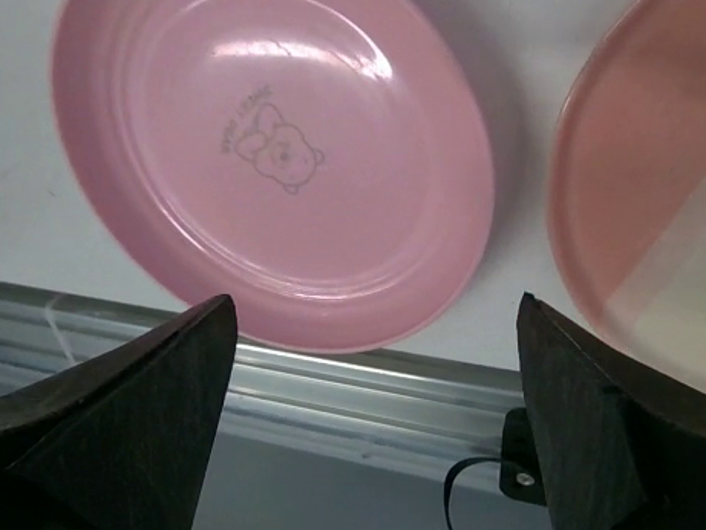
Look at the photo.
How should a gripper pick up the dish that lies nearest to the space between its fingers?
Grasp it gently by the rim.
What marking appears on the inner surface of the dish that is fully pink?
A small cartoon bear with lettering.
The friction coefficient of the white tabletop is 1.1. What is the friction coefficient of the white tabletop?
1.1
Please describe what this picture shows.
Two dark gripper fingers are positioned over a white surface edged with a metal rail, on which a glossy pink plate and part of a two-toned round dish can be seen.
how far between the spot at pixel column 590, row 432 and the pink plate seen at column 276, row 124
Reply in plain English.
Close to 20.9 centimetres.
